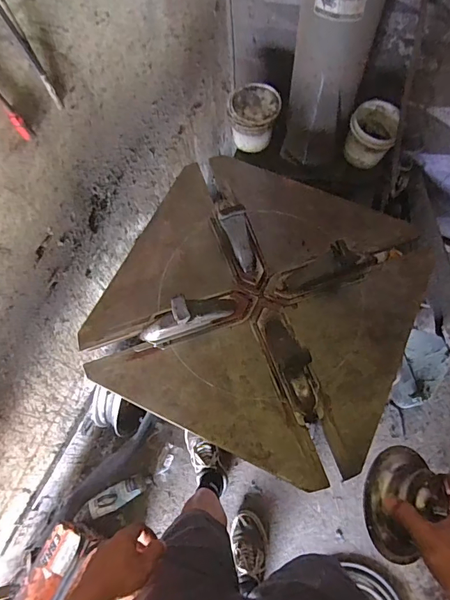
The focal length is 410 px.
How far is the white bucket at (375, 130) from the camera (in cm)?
105.4
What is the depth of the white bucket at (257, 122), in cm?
108.4
